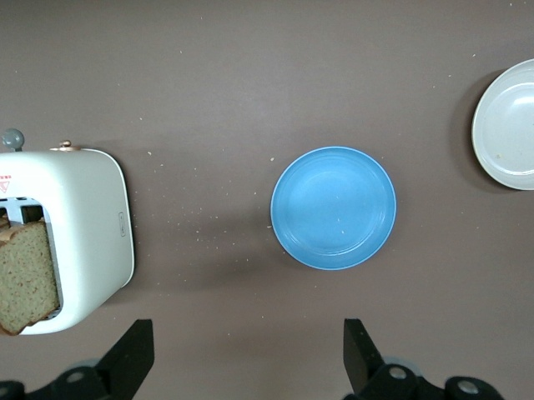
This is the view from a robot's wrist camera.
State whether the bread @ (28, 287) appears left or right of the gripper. Left.
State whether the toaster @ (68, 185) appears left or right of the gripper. Left.
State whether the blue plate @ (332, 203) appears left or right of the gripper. Right.
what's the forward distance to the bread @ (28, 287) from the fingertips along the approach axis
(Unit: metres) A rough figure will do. 0.18 m.
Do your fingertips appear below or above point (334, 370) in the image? Above.
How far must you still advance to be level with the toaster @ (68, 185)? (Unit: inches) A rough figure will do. 8 in.
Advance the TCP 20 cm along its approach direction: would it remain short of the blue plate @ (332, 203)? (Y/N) Y.
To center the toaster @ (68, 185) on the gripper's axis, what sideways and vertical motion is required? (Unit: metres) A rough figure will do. Left 0.22 m, then up 0.06 m.
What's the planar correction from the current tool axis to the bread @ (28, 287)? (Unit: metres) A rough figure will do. Left 0.25 m, then down 0.05 m.
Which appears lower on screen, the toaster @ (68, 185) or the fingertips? The fingertips.
